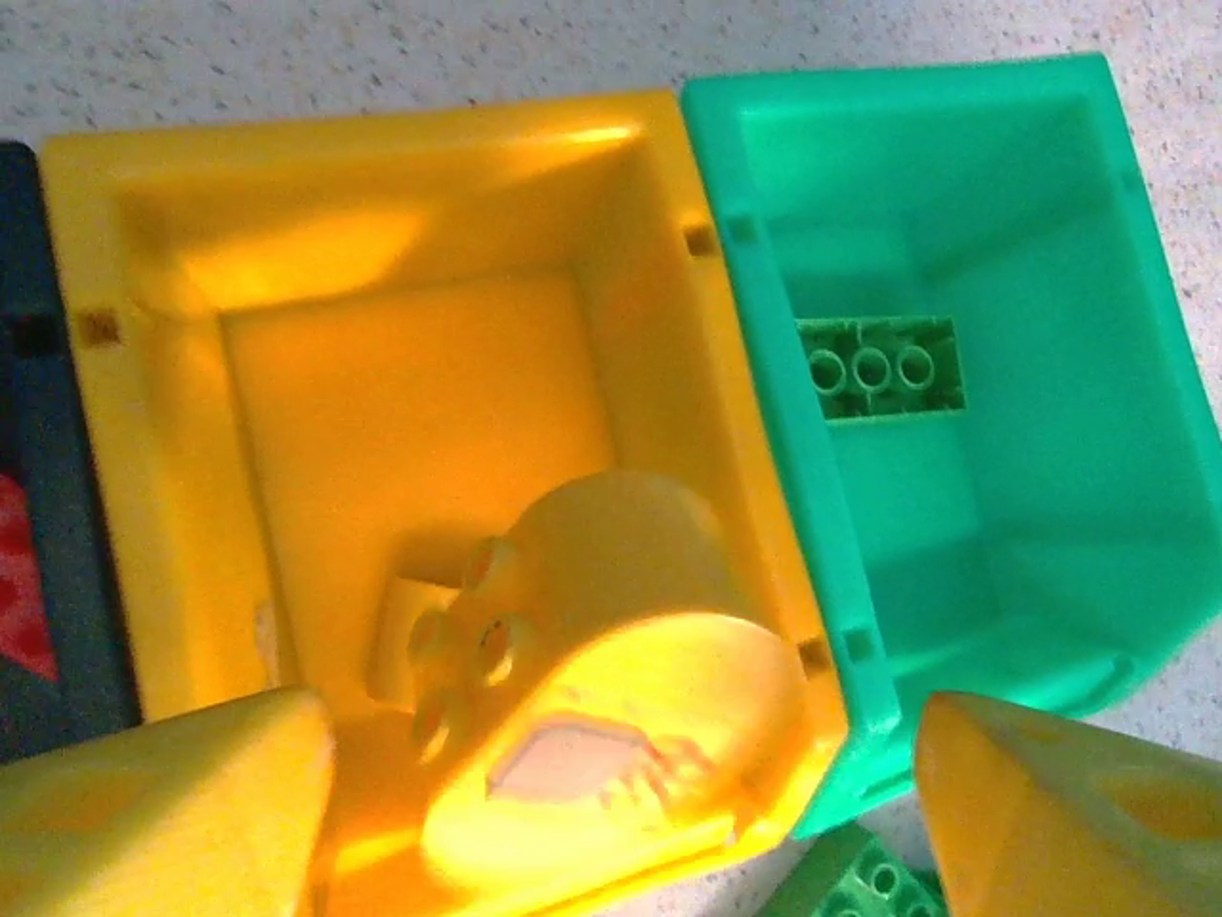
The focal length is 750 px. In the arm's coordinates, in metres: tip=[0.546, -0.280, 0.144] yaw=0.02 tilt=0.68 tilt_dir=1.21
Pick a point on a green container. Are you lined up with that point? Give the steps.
Green container: at (1070, 230)
Where the gripper would land if lowered straight down: (500, 645)
Offset right in the image ≈ 0.143 m
Offset up in the image ≈ 0.112 m
Image right, in the arm's axes = (cos(yaw), sin(yaw)) = (cos(0.02), sin(0.02)) = (1.000, 0.020)
Image up, in the arm's axes = (-sin(yaw), cos(yaw)) = (-0.020, 1.000)
Move = offset right × image right + offset up × image up = 0.143 × (1.000, 0.020) + 0.112 × (-0.020, 1.000) = (0.141, 0.115) m
Target = tip + move = (0.546, -0.280) + (0.141, 0.115) = (0.687, -0.165) m
Length of the move = √(0.141² + 0.115²) = 0.182 m
Lined up (within 0.02 m)? 0.182 ≥ 0.02, so no
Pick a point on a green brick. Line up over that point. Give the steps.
Green brick: at (879, 363)
Where the gripper would land if lowered straight down: (500, 645)
Offset right in the image ≈ 0.111 m
Offset up in the image ≈ 0.084 m
Image right, in the arm's axes = (cos(yaw), sin(yaw)) = (cos(0.02), sin(0.02)) = (1.000, 0.020)
Image up, in the arm's axes = (-sin(yaw), cos(yaw)) = (-0.020, 1.000)
Move = offset right × image right + offset up × image up = 0.111 × (1.000, 0.020) + 0.084 × (-0.020, 1.000) = (0.109, 0.086) m
Target = tip + move = (0.546, -0.280) + (0.109, 0.086) = (0.655, -0.194) m
Length of the move = √(0.109² + 0.086²) = 0.139 m
Lined up before moving (within 0.02 m)? 0.139 ≥ 0.02, so no
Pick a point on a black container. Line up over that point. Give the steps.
Black container: at (39, 478)
Where the gripper would land if lowered straight down: (500, 645)
Offset right in the image ≈ -0.085 m
Offset up in the image ≈ 0.035 m
Image right, in the arm's axes = (cos(yaw), sin(yaw)) = (cos(0.02), sin(0.02)) = (1.000, 0.020)
Image up, in the arm's axes = (-sin(yaw), cos(yaw)) = (-0.020, 1.000)
Move = offset right × image right + offset up × image up = -0.085 × (1.000, 0.020) + 0.035 × (-0.020, 1.000) = (-0.086, 0.033) m
Target = tip + move = (0.546, -0.280) + (-0.086, 0.033) = (0.460, -0.247) m
Length of the move = √((-0.086)² + 0.033²) = 0.092 m
Lined up before moving (within 0.02 m)? 0.092 ≥ 0.02, so no
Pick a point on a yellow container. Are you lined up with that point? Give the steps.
Yellow container: at (134, 383)
Where the gripper would land if lowered straight down: (500, 645)
Offset right in the image ≈ -0.072 m
Offset up in the image ≈ 0.051 m
Image right, in the arm's axes = (cos(yaw), sin(yaw)) = (cos(0.02), sin(0.02)) = (1.000, 0.020)
Image up, in the arm's axes = (-sin(yaw), cos(yaw)) = (-0.020, 1.000)
Move = offset right × image right + offset up × image up = -0.072 × (1.000, 0.020) + 0.051 × (-0.020, 1.000) = (-0.073, 0.050) m
Target = tip + move = (0.546, -0.280) + (-0.073, 0.050) = (0.473, -0.230) m
Length of the move = √((-0.073)² + 0.050²) = 0.088 m
Lined up (within 0.02 m)? 0.088 ≥ 0.02, so no
